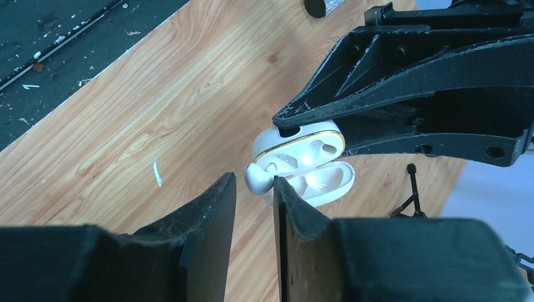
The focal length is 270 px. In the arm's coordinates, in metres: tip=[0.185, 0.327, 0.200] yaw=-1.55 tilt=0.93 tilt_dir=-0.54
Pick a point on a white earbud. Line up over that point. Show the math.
White earbud: pixel (258, 176)
Spot straight below the gripper: (253, 182)
Error right in the image ~ 0.000 m
Error up in the image ~ 0.004 m
Image right, in the arm's axes = (cos(yaw), sin(yaw)) = (cos(-1.55), sin(-1.55)) = (0.021, -1.000)
Image up, in the arm's axes = (-sin(yaw), cos(yaw)) = (1.000, 0.021)
Move = error right * image right + error up * image up = 0.000 * (0.021, -1.000) + 0.004 * (1.000, 0.021) = (0.004, 0.000) m
Target = tip + move = (0.185, 0.327) + (0.004, 0.000) = (0.189, 0.327) m
Length of the move = sqrt(0.004**2 + 0.000**2) = 0.004 m
Lined up before the move (within 0.02 m)? 0.004 < 0.02, so yes
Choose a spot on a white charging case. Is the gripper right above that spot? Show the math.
White charging case: pixel (301, 153)
Spot straight below the gripper: (253, 182)
Error right in the image ~ 0.022 m
Error up in the image ~ 0.016 m
Image right, in the arm's axes = (cos(yaw), sin(yaw)) = (cos(-1.55), sin(-1.55)) = (0.021, -1.000)
Image up, in the arm's axes = (-sin(yaw), cos(yaw)) = (1.000, 0.021)
Move = error right * image right + error up * image up = 0.022 * (0.021, -1.000) + 0.016 * (1.000, 0.021) = (0.016, -0.022) m
Target = tip + move = (0.185, 0.327) + (0.016, -0.022) = (0.201, 0.305) m
Length of the move = sqrt(0.016**2 + (-0.022)**2) = 0.027 m
Lined up (within 0.02 m)? 0.027 >= 0.02, so no
